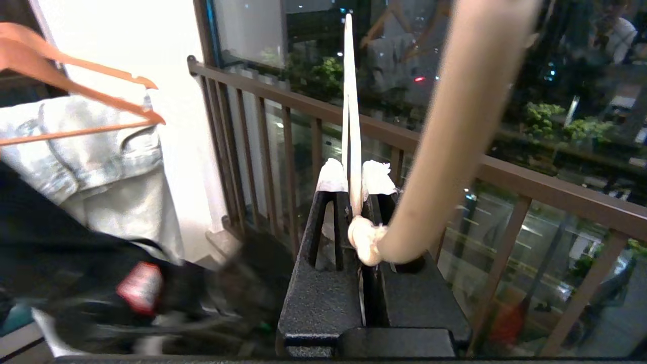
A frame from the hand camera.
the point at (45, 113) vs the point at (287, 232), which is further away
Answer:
The point at (287, 232).
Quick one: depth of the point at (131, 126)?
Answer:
847 mm.
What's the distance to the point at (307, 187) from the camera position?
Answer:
1061 mm.
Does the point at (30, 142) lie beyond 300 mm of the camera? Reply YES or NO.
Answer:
YES.
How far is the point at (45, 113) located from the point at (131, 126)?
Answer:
173 mm.
